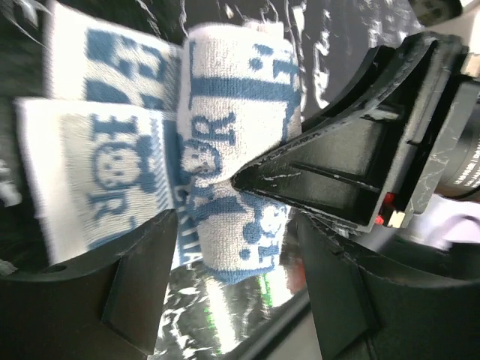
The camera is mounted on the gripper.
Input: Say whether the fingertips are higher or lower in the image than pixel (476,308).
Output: Higher.
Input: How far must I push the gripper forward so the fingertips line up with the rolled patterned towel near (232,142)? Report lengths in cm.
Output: 3.4cm.
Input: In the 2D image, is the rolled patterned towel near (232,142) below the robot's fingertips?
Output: No.
